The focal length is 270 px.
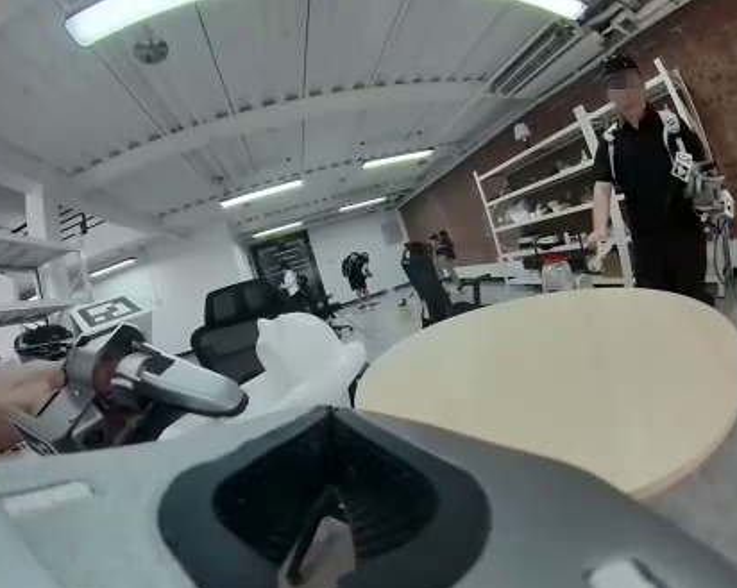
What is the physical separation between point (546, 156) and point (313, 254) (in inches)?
148.32

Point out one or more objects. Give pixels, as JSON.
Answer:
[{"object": "person", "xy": [655, 183]}]

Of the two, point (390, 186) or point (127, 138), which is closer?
point (127, 138)

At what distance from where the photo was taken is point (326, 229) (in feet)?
15.23

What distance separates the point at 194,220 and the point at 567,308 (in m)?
4.49

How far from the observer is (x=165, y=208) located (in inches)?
124.34

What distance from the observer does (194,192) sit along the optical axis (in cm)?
306.0

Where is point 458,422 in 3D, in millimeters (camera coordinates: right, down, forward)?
(156, 219, 440)

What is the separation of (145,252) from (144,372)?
17.685ft

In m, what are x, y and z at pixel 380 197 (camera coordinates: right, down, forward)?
(0.229, -1.700, 4.631)

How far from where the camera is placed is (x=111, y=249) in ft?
10.29

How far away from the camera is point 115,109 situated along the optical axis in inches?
47.63

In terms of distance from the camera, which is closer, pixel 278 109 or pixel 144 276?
pixel 278 109

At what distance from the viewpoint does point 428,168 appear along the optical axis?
15.071 ft

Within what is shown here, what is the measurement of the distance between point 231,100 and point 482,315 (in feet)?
7.85

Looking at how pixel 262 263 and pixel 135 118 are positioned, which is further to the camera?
pixel 262 263

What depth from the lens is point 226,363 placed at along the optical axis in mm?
954

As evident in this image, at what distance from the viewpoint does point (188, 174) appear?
2582 mm
